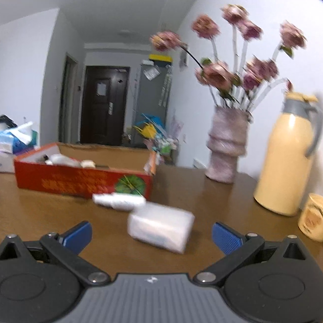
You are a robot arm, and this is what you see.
**Question:** Does the surface at (157,126) lie farther from the camera than the white translucent box near (161,230)? Yes or no?
**Answer:** Yes.

**Question:** Does the yellow thermos near (289,156) lie farther from the camera than the surface at (128,21)? Yes or no?
**Answer:** No.

**Question:** Does the surface at (194,131) lie farther from the camera than the surface at (204,128)? Yes or no?
**Answer:** Yes.

**Question:** Does the surface at (145,111) lie farther from the camera than the small white bottle near (119,201)? Yes or no?
**Answer:** Yes.

**Question:** Does the surface at (154,189) lie farther from the camera than the surface at (159,259)? Yes or no?
**Answer:** Yes.

**Question:** Distance from the white translucent box near (161,230) to the yellow thermos near (289,156)? Round it.
**Answer:** The distance is about 35 centimeters.

